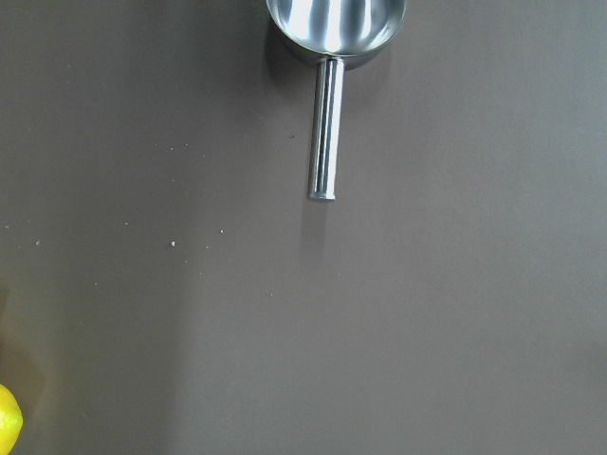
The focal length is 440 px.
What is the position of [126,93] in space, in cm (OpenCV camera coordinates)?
(-13.2, -9.9, 32.5)

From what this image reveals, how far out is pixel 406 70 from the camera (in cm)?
34.4

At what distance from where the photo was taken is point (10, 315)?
0.32m

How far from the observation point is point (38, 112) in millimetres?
320

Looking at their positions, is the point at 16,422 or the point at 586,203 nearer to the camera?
the point at 16,422

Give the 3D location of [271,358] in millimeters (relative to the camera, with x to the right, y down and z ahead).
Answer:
(-26, 103, 339)

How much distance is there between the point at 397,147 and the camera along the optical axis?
34.5 centimetres

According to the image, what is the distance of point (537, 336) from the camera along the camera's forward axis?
0.36m

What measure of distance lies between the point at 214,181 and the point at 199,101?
0.06m

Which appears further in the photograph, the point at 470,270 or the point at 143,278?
the point at 470,270

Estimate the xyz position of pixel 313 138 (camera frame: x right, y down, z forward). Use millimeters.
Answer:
(6, -58, 292)

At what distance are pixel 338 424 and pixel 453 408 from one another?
0.311 feet

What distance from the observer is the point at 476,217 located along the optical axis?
0.35 meters

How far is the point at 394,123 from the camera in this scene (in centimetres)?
34.4

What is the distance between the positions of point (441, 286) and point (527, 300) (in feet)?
0.24

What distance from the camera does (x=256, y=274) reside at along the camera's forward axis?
33.7 cm

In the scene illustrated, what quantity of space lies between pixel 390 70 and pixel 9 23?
0.28m

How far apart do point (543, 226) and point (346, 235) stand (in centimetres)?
16.3

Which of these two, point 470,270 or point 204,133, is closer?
point 204,133

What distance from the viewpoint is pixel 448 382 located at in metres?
0.35

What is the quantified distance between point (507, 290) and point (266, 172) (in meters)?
0.22
